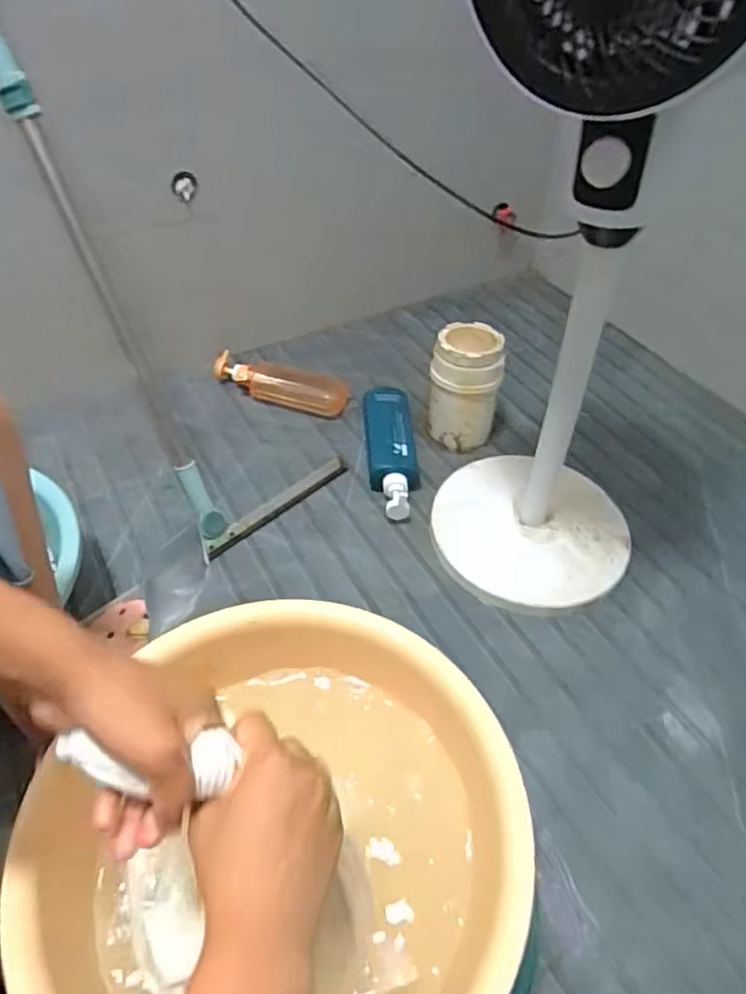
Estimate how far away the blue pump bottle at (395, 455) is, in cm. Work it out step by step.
Opposite edges: (383, 387), (400, 523)
Real size ≈ 21.7 cm
Apparent size = sqrt((400 - 383)^2 + (523 - 387)^2) = 137 px
Focal length ≈ 620 px
Distance from the camera = focal length * real size / apparent size = 620 * 21.7 / 137 = 98.2 cm
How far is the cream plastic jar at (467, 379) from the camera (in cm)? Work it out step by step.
Opposite edges: (470, 322), (461, 452)
Real size ≈ 21.2 cm
Apparent size = sqrt((470 - 461)^2 + (452 - 322)^2) = 130 px
Distance from the camera = focal length * real size / apparent size = 620 * 21.2 / 130 = 101.1 cm
